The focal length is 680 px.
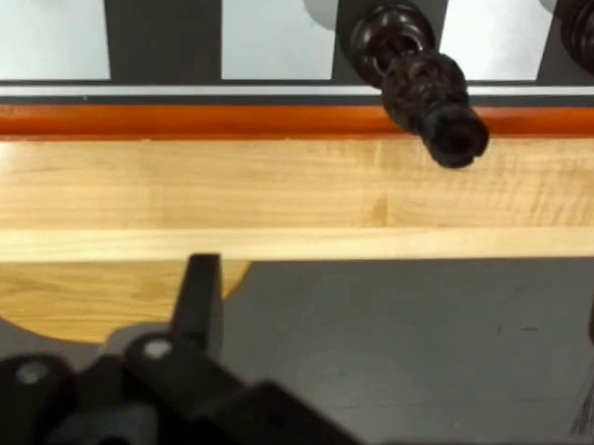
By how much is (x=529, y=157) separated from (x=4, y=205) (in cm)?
22.6

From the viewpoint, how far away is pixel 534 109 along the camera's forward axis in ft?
0.884

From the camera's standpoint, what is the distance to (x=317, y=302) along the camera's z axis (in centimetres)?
158.9

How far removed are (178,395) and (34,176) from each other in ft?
0.662

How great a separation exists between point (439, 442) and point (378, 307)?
1.929ft

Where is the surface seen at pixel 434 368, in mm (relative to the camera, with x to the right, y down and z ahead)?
(354, 376, 1775)

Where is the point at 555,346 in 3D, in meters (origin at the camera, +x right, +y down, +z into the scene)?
(0.667, 0.319, 1.782)

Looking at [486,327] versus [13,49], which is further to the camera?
[486,327]

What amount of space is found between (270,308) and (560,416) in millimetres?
946

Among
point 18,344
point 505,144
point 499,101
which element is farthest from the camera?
point 18,344

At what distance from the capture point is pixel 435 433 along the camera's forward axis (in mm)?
1942

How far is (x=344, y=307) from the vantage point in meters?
1.612

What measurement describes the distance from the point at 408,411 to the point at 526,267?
1.756ft

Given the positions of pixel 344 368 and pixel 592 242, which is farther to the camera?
pixel 344 368

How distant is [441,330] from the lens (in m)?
1.695

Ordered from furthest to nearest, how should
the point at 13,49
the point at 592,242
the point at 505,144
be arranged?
the point at 592,242 > the point at 505,144 > the point at 13,49

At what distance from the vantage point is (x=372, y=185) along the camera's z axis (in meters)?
0.298

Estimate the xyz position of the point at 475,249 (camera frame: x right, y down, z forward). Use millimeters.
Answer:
(85, 13, 326)

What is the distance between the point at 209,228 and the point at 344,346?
1.432 meters

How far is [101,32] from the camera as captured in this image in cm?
23.0

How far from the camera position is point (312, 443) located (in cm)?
8.6

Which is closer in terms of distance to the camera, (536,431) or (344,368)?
(344,368)

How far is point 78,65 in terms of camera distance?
236mm
